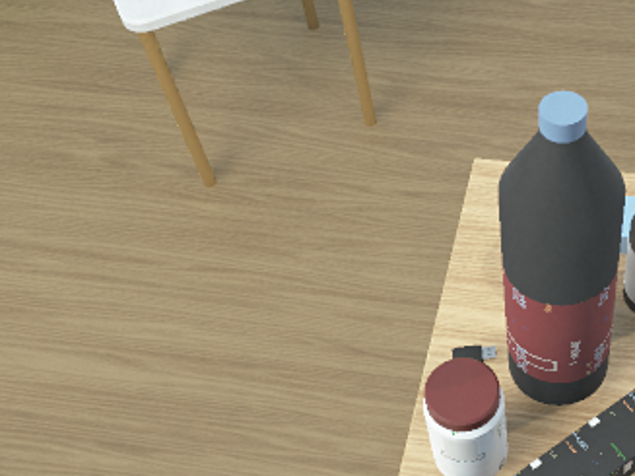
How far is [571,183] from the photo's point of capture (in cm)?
59.3

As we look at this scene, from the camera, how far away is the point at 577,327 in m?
0.693

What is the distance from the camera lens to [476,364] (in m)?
0.707

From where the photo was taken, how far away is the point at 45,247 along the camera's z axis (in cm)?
214.6

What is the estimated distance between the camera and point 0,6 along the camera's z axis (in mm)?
2700

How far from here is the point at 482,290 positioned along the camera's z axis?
877 mm

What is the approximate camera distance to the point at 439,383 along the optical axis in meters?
0.703

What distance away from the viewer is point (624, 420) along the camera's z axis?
2.396ft
